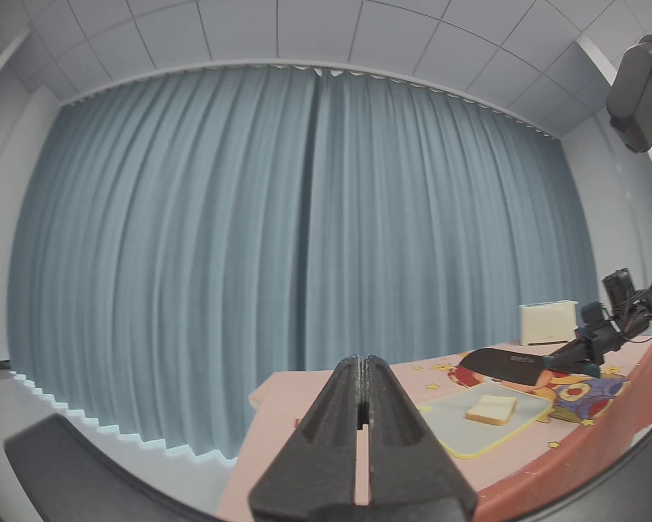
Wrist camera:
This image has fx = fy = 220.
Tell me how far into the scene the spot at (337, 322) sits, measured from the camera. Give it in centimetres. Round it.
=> 120 cm, roughly.
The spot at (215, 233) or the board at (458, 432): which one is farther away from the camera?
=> The spot at (215, 233) is farther.
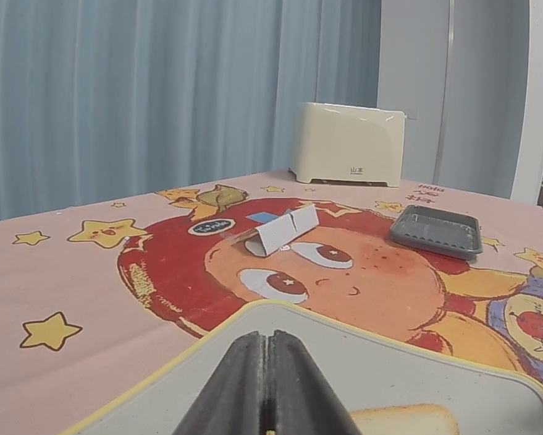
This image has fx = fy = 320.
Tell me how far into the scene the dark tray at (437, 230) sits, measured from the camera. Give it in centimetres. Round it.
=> 38 cm, roughly.
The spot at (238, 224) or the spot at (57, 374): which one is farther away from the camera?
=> The spot at (238, 224) is farther.
